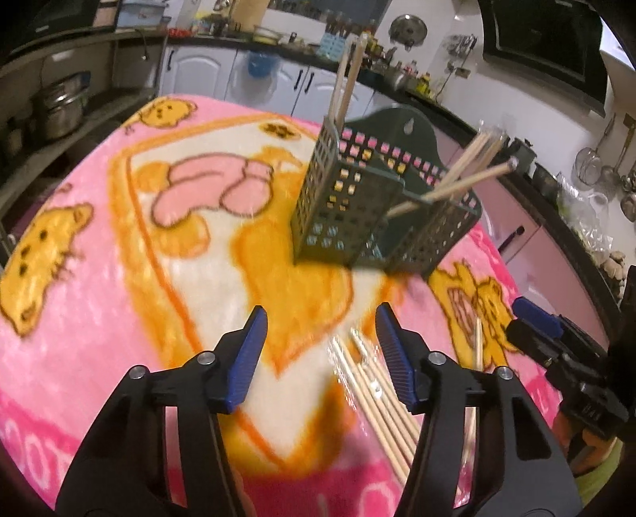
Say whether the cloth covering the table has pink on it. Yes, it does
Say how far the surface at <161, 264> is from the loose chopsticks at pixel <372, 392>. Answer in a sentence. The Euclidean distance from the surface at <161, 264> to the loose chopsticks at pixel <372, 392> measures 199 mm.
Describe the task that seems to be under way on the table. Sorting chopsticks into a basket
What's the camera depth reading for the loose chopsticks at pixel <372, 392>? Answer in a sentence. The camera is separated from the loose chopsticks at pixel <372, 392> by 164 mm.
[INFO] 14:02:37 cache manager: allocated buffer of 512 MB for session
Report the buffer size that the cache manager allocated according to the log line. The cache manager allocated a buffer of 512 MB.
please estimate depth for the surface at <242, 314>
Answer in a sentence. Seen from the camera, the surface at <242, 314> lies at a depth of 176 mm.
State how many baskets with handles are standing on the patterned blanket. One
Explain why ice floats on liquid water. Ice floats because it is less dense than liquid water.
